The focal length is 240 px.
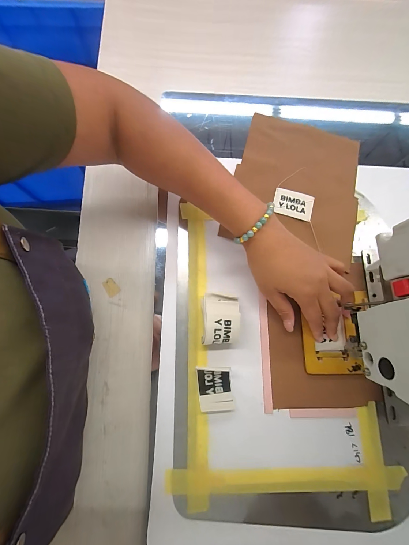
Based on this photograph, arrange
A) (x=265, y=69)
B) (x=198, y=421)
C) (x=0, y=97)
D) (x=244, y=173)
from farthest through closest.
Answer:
(x=265, y=69)
(x=244, y=173)
(x=198, y=421)
(x=0, y=97)

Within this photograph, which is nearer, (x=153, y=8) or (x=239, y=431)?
(x=239, y=431)

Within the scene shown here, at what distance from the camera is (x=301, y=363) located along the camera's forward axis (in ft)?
0.999

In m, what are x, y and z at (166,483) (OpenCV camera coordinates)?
(-0.044, 0.241, 0.271)

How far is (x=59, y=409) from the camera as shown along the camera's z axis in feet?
0.578

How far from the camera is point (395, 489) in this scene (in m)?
0.281

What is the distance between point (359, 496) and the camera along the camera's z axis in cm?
27.8

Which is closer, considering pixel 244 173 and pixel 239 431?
pixel 239 431

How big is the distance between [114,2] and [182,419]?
0.741 metres

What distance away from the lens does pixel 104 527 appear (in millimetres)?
274

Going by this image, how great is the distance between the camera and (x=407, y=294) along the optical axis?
0.619 feet

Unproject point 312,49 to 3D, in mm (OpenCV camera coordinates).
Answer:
(203, -416, 444)

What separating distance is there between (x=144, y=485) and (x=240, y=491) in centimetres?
11.2

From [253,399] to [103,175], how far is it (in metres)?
0.384

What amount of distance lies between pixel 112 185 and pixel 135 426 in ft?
1.114

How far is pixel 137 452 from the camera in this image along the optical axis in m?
0.291

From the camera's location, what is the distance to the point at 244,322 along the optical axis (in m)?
0.315

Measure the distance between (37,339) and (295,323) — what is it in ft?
0.918

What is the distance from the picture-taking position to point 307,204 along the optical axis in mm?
351

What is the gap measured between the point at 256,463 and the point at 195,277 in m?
0.233

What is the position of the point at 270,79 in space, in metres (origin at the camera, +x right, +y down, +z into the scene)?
(0.121, -0.353, 0.435)

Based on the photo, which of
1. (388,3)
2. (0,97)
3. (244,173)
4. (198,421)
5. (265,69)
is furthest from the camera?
(388,3)

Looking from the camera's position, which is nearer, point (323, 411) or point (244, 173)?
point (323, 411)
